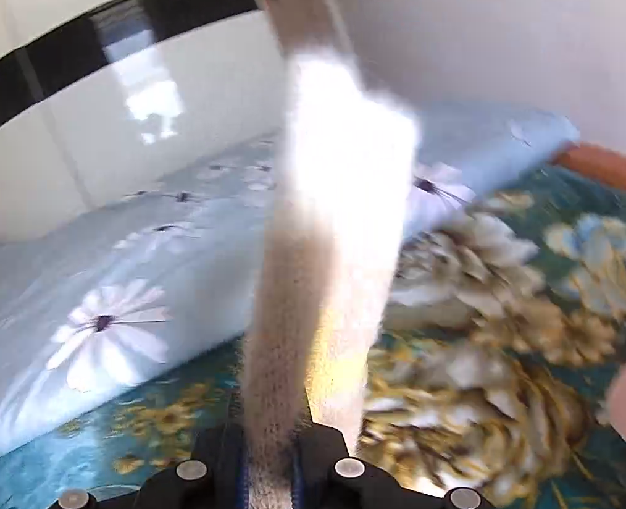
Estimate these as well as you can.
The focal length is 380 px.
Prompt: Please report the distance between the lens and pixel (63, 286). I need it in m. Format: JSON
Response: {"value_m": 0.613}

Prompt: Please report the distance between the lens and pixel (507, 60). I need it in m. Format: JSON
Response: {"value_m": 1.670}

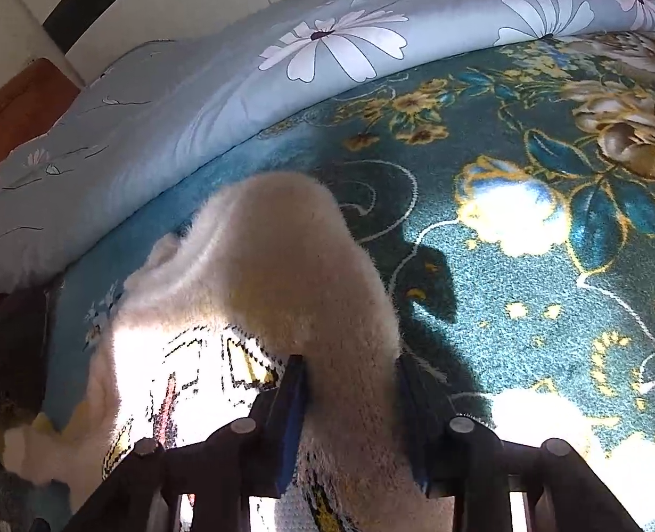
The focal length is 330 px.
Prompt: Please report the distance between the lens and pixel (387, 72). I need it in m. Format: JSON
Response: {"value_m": 0.309}

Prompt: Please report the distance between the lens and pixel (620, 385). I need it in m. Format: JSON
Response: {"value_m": 0.097}

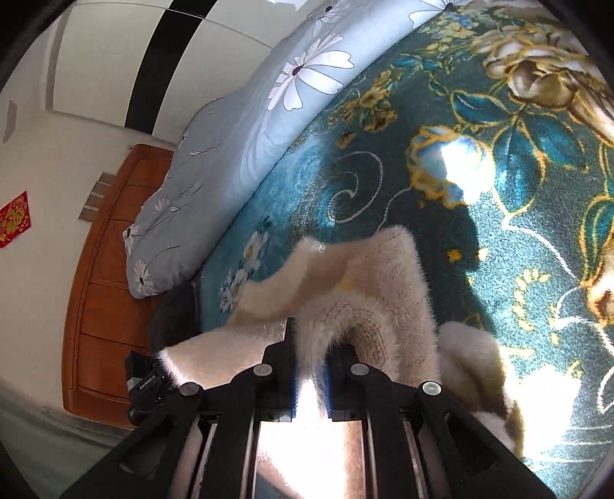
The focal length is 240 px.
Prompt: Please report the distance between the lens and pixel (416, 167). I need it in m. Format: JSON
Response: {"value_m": 0.163}

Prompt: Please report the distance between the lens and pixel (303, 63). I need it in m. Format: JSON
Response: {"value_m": 0.311}

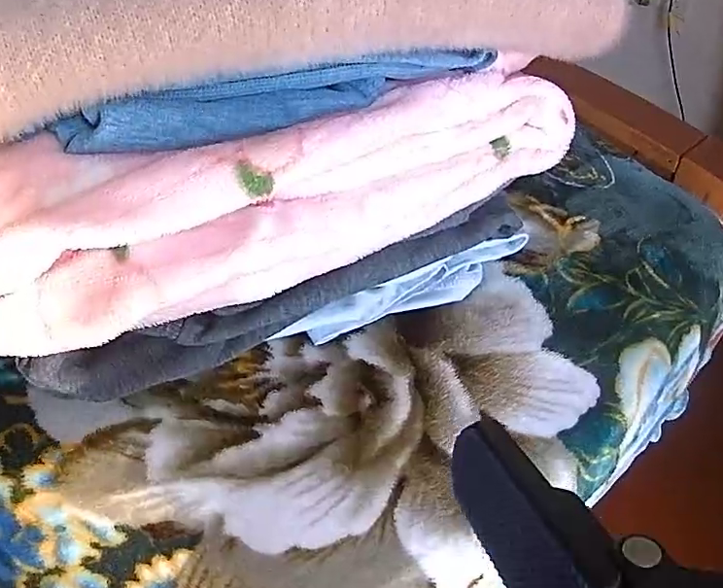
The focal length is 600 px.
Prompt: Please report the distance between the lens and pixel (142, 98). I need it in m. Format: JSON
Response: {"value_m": 0.187}

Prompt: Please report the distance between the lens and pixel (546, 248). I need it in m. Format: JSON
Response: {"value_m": 0.370}

